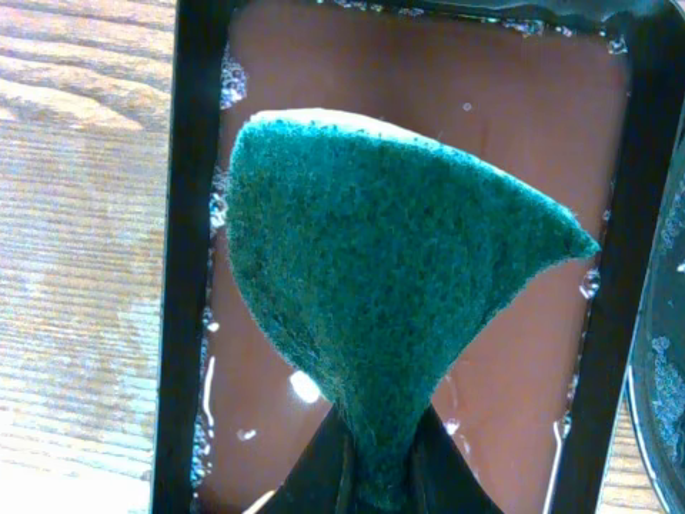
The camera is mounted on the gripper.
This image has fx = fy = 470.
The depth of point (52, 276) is 24.0 centimeters.
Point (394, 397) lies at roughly 7.7 centimeters from the camera.
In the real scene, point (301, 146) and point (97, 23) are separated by 19.7 centimeters, point to point.
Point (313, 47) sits 20.3 centimeters from the camera.
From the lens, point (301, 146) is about 7.7 centimeters away.
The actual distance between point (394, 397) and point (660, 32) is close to 17.7 centimeters.
